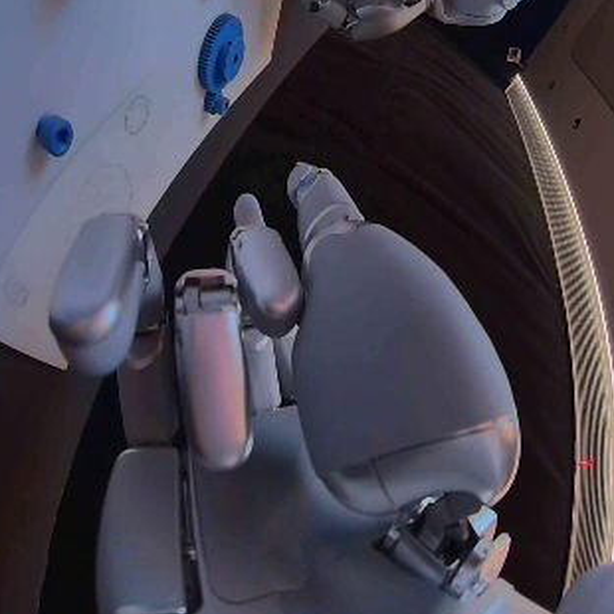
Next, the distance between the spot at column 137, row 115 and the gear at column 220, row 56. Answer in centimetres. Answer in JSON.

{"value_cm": 9}

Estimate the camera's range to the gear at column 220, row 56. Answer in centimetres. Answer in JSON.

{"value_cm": 18}

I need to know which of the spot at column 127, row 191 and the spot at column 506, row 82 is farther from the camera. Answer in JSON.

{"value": "spot at column 506, row 82"}

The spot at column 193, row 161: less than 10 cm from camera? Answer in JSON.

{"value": false}

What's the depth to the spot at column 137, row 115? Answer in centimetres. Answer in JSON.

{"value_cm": 14}

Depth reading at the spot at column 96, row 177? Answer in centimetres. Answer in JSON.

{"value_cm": 13}

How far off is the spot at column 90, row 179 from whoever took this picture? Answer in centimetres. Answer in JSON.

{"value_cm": 13}

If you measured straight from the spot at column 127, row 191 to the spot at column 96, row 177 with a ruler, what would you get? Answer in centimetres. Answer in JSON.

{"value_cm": 4}

